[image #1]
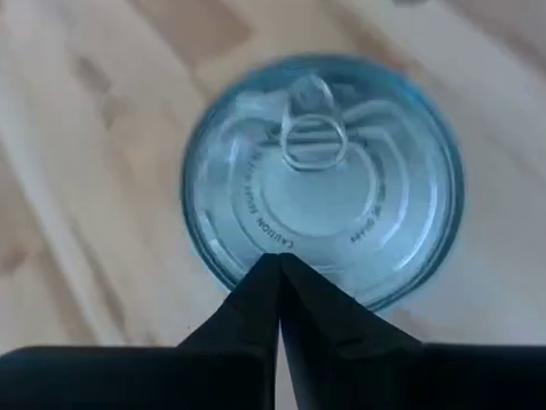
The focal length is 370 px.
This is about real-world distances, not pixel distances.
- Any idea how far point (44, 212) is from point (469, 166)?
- 6.4 in.
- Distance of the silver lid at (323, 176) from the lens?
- 5.1 in.
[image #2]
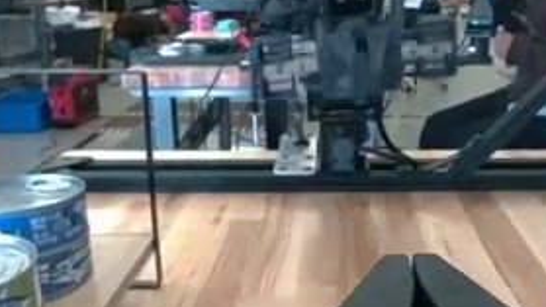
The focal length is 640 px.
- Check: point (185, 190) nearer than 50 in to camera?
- Yes.
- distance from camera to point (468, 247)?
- 23.1 in.
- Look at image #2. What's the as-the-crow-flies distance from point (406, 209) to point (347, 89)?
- 8.0 in.
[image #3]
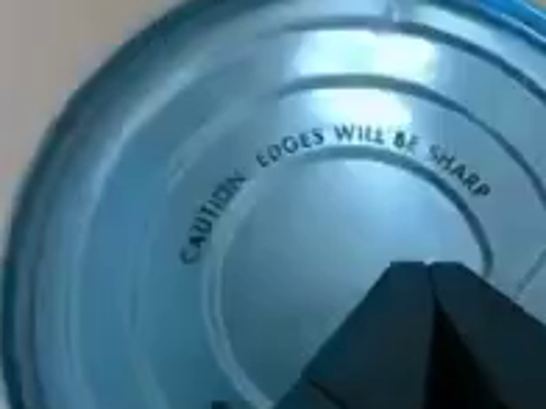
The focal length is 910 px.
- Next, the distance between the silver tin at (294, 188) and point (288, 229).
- 0.2 in.
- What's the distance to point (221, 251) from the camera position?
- 5.1 in.
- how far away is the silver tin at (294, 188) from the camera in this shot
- 5.0 in.
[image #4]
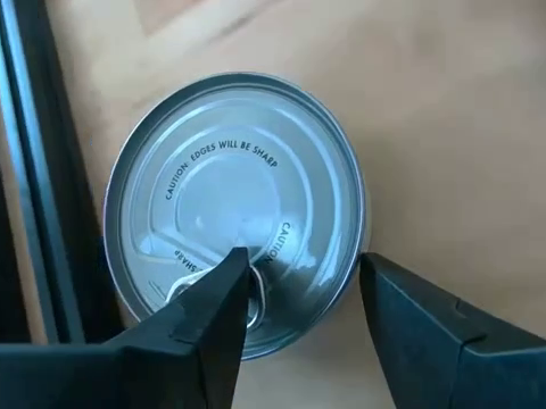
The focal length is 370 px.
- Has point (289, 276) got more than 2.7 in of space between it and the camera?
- Yes.
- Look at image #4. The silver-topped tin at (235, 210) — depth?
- 4.5 in.
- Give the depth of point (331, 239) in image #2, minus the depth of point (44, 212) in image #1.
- 19.3 in.
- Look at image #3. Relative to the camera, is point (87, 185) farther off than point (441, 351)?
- Yes.
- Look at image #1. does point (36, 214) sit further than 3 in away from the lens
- Yes.
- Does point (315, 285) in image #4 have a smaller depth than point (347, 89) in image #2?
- Yes.
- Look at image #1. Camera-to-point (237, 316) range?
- 2.6 in.
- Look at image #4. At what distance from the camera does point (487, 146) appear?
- 3.9 in.
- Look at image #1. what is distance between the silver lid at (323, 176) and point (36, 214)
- 4.2 in.
